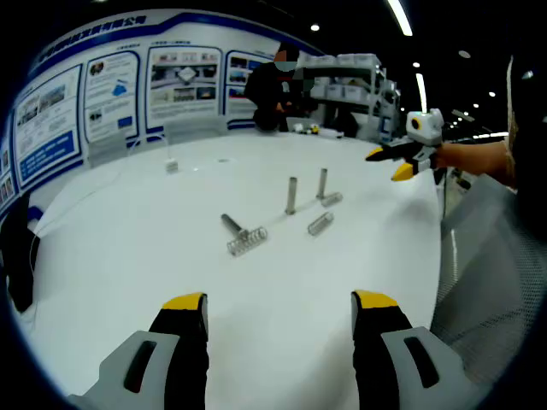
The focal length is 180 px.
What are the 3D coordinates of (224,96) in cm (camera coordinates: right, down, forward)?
(-67.3, -145.9, 193.9)

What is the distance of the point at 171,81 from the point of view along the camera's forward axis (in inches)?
54.91

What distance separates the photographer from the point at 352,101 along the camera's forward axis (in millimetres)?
2084

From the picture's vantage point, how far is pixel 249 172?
453mm

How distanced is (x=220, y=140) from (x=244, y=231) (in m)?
0.863

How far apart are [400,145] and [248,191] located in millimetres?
341

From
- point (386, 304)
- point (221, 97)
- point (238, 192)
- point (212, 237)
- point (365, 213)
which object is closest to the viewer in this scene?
point (386, 304)

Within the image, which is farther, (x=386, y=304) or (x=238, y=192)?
(x=238, y=192)

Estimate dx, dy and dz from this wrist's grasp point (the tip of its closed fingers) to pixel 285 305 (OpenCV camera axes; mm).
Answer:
(5, 28, 33)

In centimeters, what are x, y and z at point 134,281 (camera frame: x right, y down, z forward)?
(-15.7, 8.0, 14.3)

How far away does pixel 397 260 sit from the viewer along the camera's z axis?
196 mm

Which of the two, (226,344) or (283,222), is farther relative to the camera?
(283,222)

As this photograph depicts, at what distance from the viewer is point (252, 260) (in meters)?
0.197

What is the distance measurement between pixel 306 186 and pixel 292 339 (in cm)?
31.4

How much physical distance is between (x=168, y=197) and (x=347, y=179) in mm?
426

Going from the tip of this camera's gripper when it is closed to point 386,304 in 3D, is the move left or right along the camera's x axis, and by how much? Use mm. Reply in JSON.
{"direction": "right", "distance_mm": 60}

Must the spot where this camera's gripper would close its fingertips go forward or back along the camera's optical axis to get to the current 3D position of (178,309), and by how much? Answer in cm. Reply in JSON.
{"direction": "back", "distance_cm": 3.9}

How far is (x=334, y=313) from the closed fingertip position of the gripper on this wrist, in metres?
0.065

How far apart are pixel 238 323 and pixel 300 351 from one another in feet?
0.186

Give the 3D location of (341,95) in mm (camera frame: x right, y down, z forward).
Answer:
(974, -1721, 2218)

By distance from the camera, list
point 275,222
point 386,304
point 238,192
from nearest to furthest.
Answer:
point 386,304
point 275,222
point 238,192

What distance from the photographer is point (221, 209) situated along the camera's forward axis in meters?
0.286

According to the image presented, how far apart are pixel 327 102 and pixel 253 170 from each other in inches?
111.17

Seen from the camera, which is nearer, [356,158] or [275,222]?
[275,222]

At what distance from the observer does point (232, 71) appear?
1.815 meters

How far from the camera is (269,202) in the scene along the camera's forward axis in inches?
12.49

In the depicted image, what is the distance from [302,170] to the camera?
489mm
